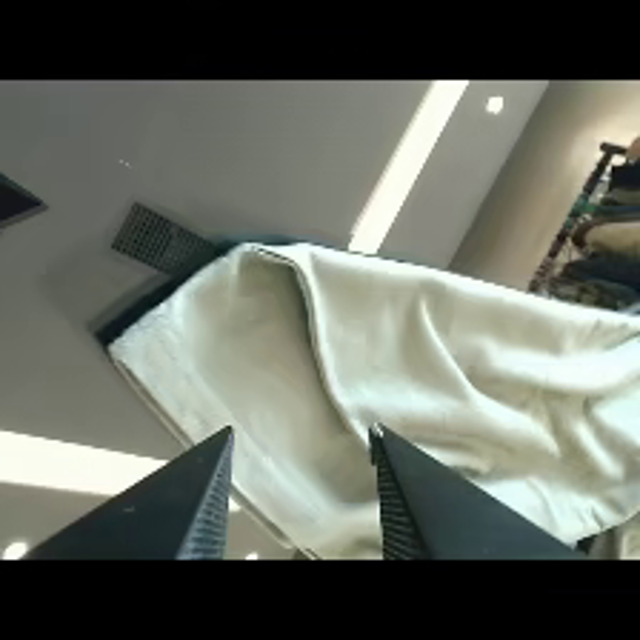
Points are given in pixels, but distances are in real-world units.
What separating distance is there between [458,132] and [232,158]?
0.395 feet

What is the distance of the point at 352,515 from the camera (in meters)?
0.359

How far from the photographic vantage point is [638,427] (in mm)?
499

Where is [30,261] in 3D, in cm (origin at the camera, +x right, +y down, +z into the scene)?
(-8.4, -2.2, 21.4)

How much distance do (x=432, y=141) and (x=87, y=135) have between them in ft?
0.518

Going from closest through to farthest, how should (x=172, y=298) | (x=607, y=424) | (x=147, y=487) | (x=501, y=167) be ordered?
(x=147, y=487) → (x=172, y=298) → (x=501, y=167) → (x=607, y=424)

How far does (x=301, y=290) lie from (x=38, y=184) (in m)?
0.110

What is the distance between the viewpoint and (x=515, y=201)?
0.357m

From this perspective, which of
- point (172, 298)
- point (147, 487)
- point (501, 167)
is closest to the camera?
point (147, 487)

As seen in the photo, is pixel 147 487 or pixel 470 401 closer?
pixel 147 487

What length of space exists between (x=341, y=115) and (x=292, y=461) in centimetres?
15.3

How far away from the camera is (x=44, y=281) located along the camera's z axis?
219mm

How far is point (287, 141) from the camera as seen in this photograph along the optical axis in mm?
257

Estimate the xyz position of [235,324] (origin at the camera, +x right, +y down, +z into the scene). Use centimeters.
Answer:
(-2.4, -0.3, 26.6)

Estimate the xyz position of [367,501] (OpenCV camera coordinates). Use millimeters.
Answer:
(36, 90, 363)

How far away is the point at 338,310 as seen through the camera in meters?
0.298

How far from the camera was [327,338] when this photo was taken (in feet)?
0.971

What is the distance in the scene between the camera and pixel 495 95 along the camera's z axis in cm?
31.8

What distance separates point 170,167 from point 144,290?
0.044 meters

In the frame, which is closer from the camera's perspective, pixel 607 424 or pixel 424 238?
pixel 424 238

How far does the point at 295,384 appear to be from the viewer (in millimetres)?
298

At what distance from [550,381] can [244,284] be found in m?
0.246

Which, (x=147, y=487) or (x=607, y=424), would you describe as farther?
(x=607, y=424)
